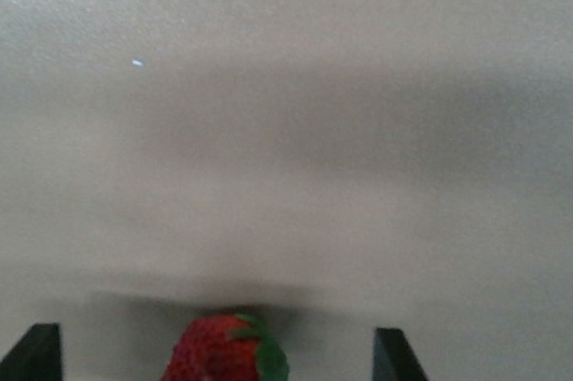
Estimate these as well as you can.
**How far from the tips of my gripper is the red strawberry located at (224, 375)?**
15 millimeters

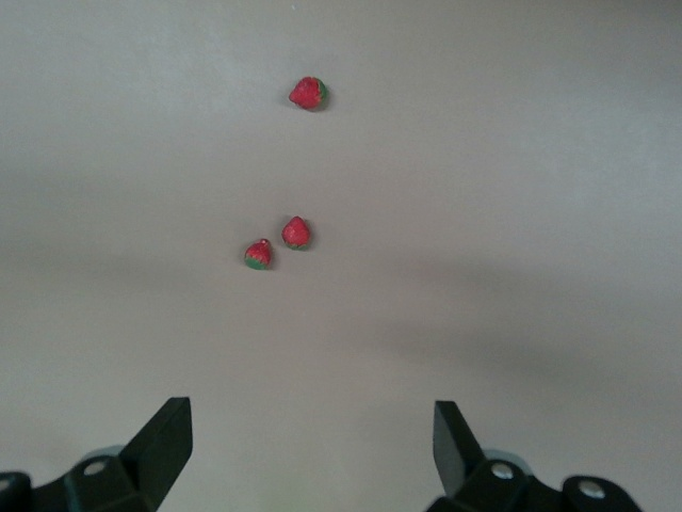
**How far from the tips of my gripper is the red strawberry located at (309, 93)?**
354 millimeters

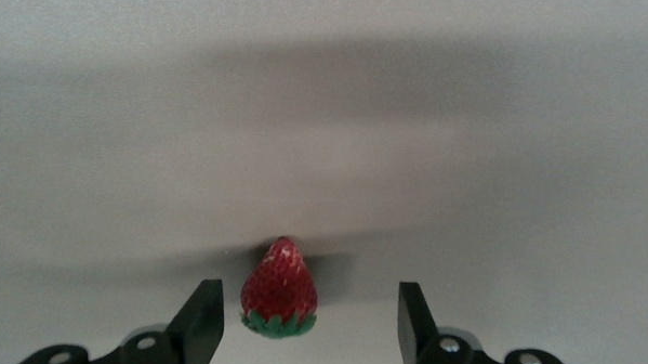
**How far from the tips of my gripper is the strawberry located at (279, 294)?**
15 millimeters

